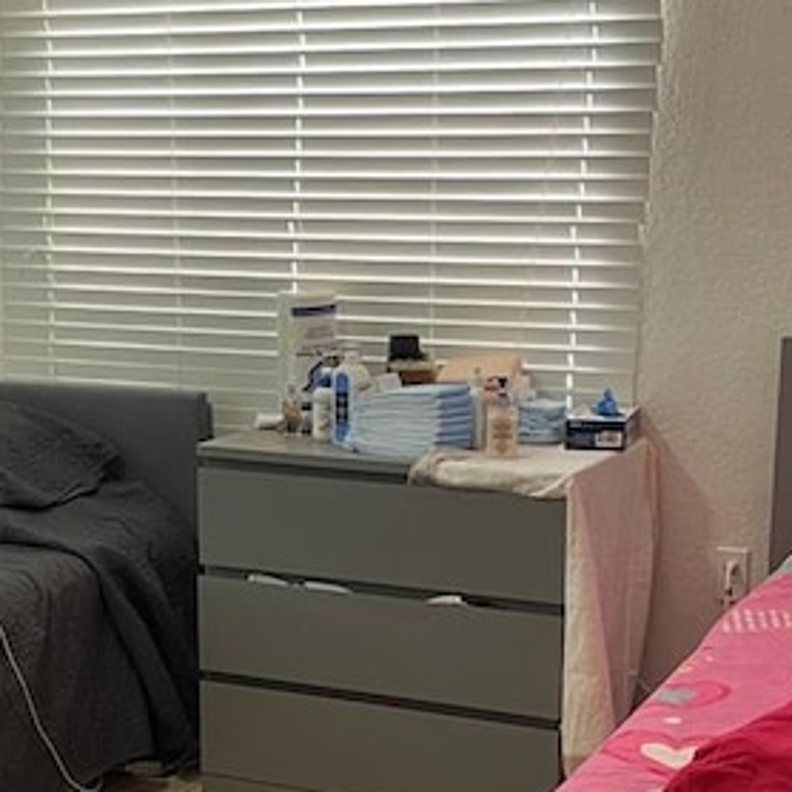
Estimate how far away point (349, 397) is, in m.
3.387
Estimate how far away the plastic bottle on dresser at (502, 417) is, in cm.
324.4
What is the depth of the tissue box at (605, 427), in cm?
326.2
